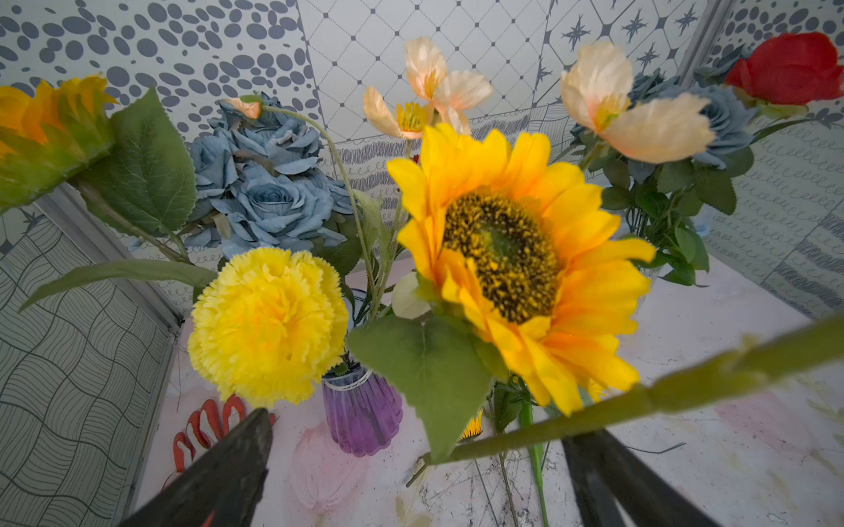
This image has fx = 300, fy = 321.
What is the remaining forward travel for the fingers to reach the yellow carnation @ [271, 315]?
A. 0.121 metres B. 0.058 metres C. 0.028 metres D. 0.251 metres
B.
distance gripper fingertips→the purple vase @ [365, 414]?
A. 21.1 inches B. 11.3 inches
B.
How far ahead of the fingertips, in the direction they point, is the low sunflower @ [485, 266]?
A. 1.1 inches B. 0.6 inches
A.
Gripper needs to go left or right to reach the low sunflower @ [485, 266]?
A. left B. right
B.
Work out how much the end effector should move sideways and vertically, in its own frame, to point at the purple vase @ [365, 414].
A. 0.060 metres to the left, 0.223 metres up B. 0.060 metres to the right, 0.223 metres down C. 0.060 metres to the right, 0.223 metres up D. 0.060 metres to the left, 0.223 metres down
D.
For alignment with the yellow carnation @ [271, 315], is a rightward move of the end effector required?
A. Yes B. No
B.
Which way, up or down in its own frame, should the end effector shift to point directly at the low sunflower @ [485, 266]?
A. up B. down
A.
